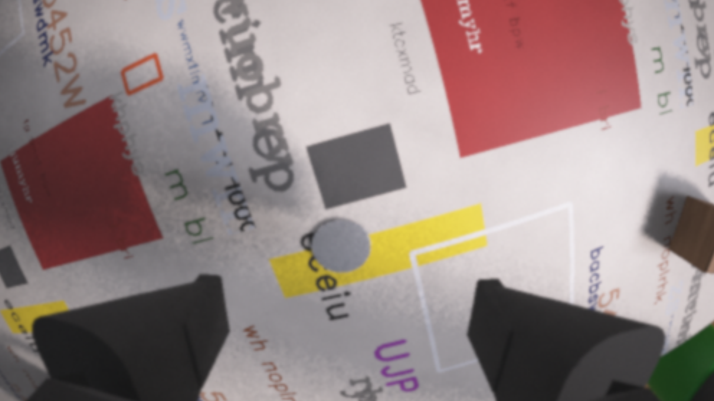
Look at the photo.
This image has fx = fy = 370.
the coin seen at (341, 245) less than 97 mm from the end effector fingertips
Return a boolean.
true
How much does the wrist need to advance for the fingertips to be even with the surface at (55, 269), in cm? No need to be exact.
roughly 5 cm
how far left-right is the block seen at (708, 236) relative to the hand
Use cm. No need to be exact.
right: 19 cm
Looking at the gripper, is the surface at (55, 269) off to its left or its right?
left
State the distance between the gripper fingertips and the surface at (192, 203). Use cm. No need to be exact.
roughly 9 cm
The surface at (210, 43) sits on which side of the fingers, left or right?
left
